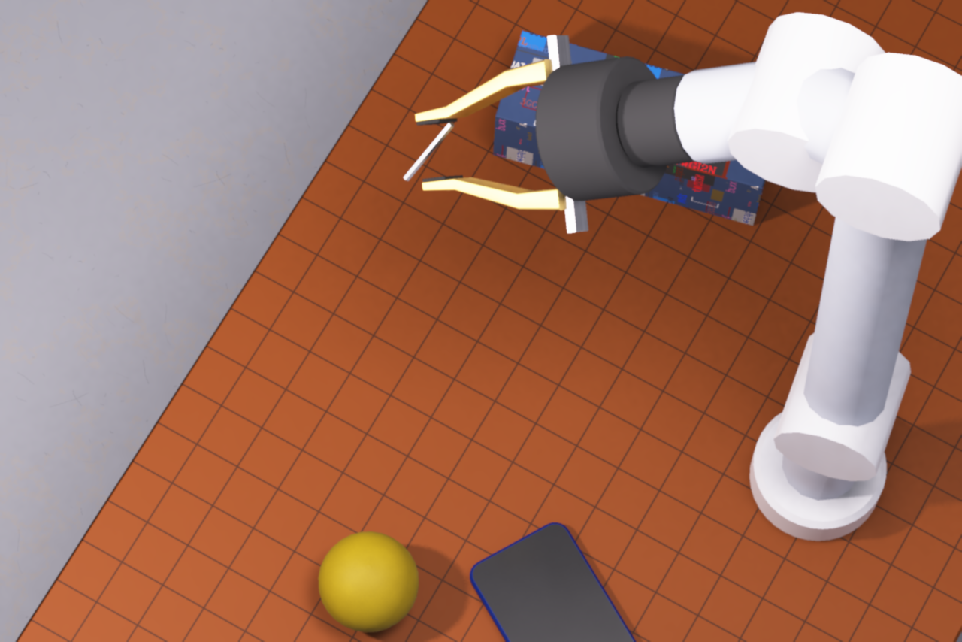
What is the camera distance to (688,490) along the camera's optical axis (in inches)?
86.96

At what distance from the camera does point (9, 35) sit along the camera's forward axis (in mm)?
2993

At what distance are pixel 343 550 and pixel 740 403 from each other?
304 millimetres

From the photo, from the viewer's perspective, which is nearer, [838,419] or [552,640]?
[838,419]

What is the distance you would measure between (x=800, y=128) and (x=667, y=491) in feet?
1.69

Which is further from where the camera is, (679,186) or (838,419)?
(679,186)

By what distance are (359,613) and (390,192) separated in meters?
0.33

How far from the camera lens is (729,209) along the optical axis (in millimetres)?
2264

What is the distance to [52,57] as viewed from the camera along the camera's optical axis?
9.797 ft

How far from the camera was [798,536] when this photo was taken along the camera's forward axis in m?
2.19

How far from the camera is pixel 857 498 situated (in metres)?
2.17

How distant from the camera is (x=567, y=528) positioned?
2191 millimetres

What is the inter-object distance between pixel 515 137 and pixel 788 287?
0.712ft

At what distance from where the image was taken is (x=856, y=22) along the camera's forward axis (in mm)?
2338

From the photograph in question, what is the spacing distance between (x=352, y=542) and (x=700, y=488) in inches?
9.82

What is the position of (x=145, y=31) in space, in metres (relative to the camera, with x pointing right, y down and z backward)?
(-0.311, -0.268, -2.997)

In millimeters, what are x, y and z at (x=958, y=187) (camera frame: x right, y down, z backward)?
(338, -94, -2293)

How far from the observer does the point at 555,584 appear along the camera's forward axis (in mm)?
2175

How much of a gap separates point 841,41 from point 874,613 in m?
0.55

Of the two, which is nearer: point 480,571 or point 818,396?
point 818,396

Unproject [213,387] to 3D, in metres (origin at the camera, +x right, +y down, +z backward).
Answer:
(-0.184, 0.046, -2.228)
